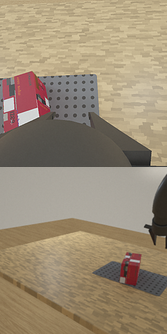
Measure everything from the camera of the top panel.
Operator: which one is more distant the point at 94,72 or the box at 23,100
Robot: the point at 94,72
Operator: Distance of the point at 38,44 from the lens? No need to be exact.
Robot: approx. 46 cm
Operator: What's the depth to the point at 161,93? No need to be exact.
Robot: approx. 35 cm
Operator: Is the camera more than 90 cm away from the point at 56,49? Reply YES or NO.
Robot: NO
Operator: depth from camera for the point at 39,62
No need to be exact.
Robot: approx. 42 cm
